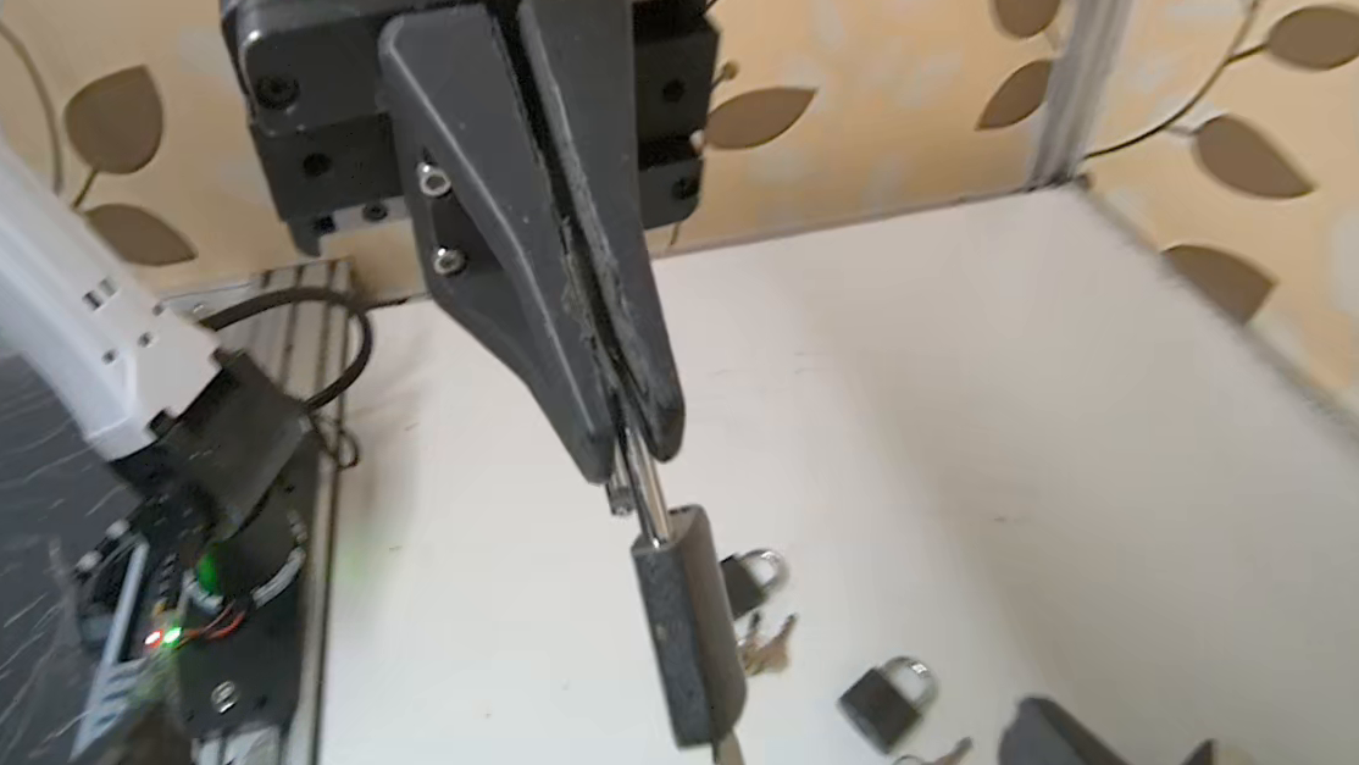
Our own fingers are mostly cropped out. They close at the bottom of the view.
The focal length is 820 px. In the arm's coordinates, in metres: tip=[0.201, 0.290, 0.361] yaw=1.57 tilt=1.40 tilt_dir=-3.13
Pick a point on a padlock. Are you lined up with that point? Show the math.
Padlock: at (688, 643)
Where the gripper would land, going straight down: below the picture
Error right in the picture: about 0.014 m
Error up in the picture: about 0.024 m
Picture right, in the arm's axes = (cos(yaw), sin(yaw)) = (cos(1.57), sin(1.57)) = (0.001, 1.000)
Picture up, in the arm's axes = (-sin(yaw), cos(yaw)) = (-1.000, 0.001)
Move = error right * picture right + error up * picture up = 0.014 * (0.001, 1.000) + 0.024 * (-1.000, 0.001) = (-0.024, 0.014) m
Target = tip + move = (0.201, 0.290) + (-0.024, 0.014) = (0.177, 0.304) m
Distance to move = sqrt((-0.024)^2 + 0.014^2) = 0.028 m
Lined up (within 0.02 m)? 0.028 >= 0.02, so no
